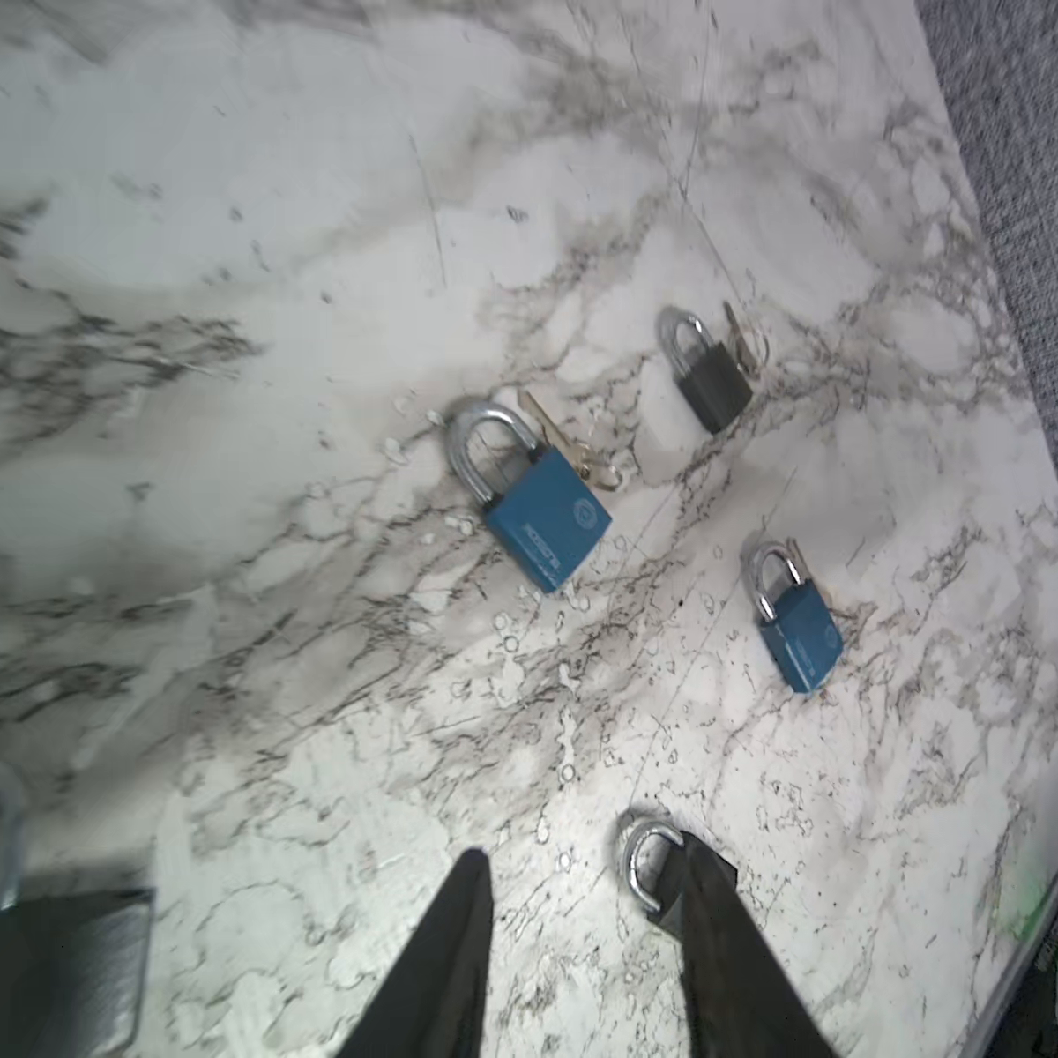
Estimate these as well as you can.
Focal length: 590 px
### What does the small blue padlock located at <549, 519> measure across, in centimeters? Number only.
3.5

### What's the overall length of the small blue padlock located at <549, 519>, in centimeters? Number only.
6.3

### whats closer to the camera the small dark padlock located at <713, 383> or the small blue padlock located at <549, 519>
small blue padlock

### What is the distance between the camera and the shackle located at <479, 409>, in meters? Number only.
0.201

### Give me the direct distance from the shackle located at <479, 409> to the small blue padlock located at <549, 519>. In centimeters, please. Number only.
4.3

